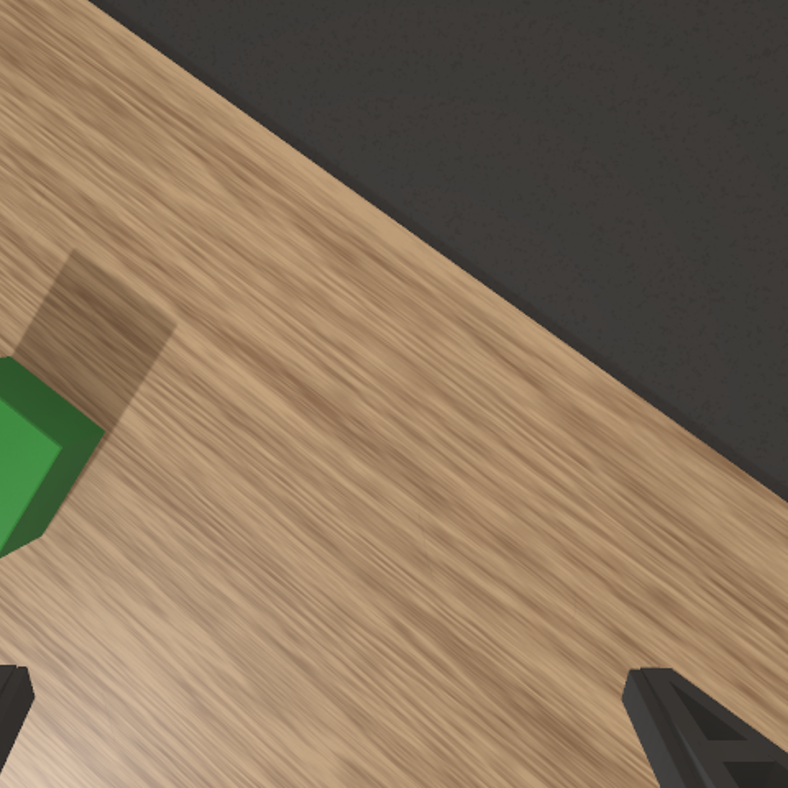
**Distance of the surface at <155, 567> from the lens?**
It's roughly 19.1 centimeters from the lens.

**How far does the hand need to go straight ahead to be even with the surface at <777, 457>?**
About 6.0 centimeters.

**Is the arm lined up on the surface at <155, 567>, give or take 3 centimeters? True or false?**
False.

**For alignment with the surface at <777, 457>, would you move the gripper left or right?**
Right, as far as I can tell.

